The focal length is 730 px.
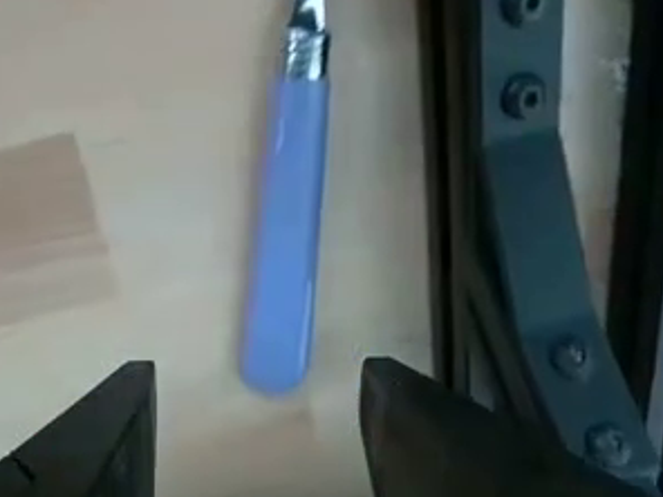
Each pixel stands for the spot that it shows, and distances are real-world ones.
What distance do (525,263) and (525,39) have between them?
46mm

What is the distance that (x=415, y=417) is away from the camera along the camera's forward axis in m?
0.09

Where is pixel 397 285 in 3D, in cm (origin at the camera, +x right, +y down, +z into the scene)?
(1.7, 1.0, 20.4)

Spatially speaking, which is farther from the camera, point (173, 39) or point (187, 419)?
point (187, 419)

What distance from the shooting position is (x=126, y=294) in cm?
17.9

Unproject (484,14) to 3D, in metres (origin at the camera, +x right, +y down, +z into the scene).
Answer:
(0.029, -0.045, 0.151)

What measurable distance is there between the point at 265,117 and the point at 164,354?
6.9cm

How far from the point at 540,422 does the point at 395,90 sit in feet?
0.27

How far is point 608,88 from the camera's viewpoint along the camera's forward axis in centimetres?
19.8

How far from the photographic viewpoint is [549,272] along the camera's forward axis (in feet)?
0.55

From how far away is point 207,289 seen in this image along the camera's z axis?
0.19 m

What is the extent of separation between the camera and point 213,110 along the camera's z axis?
16.7cm

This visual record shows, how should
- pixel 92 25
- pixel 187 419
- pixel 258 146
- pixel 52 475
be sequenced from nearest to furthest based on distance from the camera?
1. pixel 52 475
2. pixel 92 25
3. pixel 258 146
4. pixel 187 419

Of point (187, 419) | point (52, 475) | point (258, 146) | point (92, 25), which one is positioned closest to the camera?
point (52, 475)

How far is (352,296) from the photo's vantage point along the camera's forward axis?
20.1 centimetres

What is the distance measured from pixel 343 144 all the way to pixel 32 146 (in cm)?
7.4

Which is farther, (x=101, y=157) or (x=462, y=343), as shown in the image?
(x=462, y=343)

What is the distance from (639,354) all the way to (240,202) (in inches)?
4.78

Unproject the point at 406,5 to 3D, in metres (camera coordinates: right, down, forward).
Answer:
(0.016, -0.055, 0.172)

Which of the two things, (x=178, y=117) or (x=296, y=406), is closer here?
(x=178, y=117)

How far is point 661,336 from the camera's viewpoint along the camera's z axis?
213mm

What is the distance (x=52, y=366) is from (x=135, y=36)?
0.282 ft

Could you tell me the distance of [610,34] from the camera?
7.60 inches
